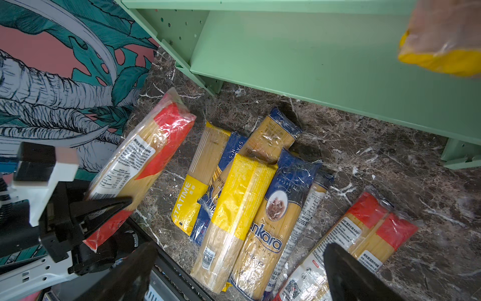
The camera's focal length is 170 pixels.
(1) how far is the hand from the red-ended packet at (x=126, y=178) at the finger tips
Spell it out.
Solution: Ten inches
